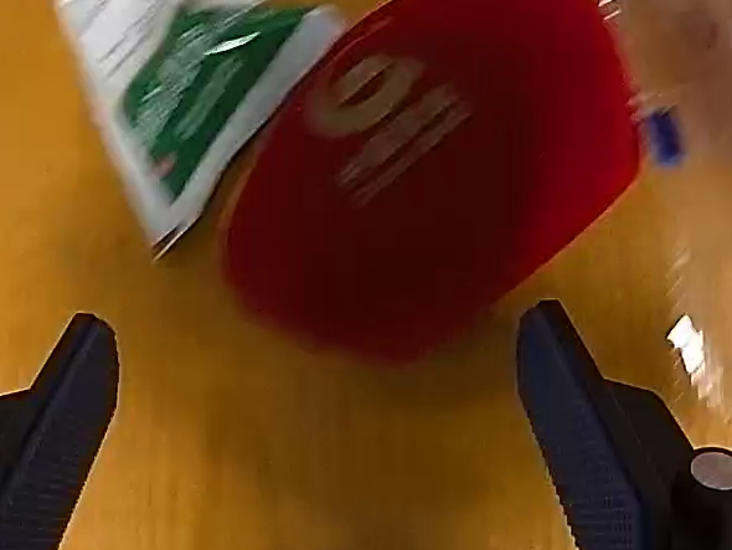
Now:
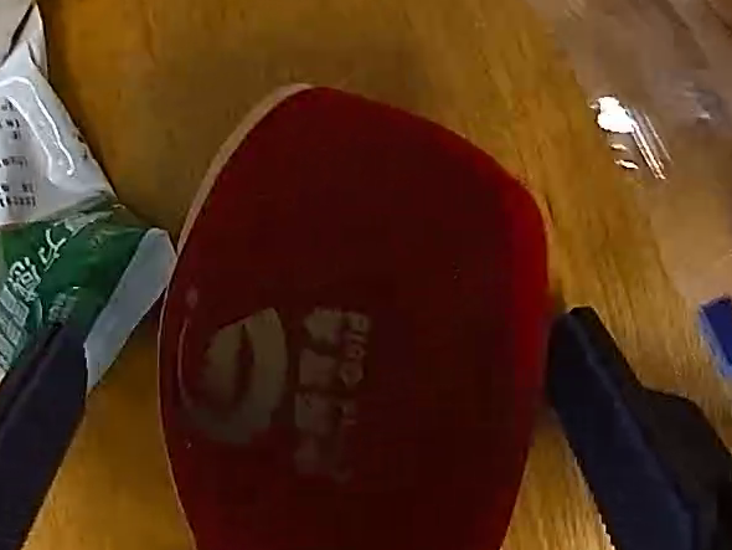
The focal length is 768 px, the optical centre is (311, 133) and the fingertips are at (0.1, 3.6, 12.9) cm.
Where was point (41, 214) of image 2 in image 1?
[207, 6]
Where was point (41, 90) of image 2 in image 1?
out of view
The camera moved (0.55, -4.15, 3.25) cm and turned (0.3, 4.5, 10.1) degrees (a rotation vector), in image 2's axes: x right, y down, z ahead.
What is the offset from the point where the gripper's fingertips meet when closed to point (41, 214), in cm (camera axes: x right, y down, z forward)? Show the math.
Same point in image 1: (207, 6)
Lens distortion: small
With the camera's turn undone = (207, 6) rotated by (-0.3, -4.5, -10.1) degrees = (124, 34)
Disparity in y = 34 - 214 = -180 px
Pixels from centre = 34 - 133 = -99 px
Depth = (focal length × move down - pixels from centre × move ahead) / disparity = (768 × (-4.15) - (-99) × 3.25) / (-180) = (-3187.2 - (-321.75)) / (-180) = -2865.45 / (-180) = 15.9 cm
Right of the camera ≈ -5.9 cm
Down from the camera ≈ 1.8 cm
Offset = (right, down, depth) - fingertips = (-5.9, 1.8, 15.9) - (0.1, 3.6, 12.9) = (-6.0, -1.8, 3.0) cm
Between the fingers? no
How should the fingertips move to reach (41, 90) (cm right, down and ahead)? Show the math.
Same point in image 1: out of view, so can't triangulate
Depth ≈ 16.7 cm
Right of the camera ≈ -6.1 cm
Down from the camera ≈ -1.0 cm
Offset = (right, down, depth) - fingertips = (-6.1, -1.0, 16.7) - (0.1, 3.6, 12.9) = (-6.2, -4.6, 3.8) cm
Between the fingers? no
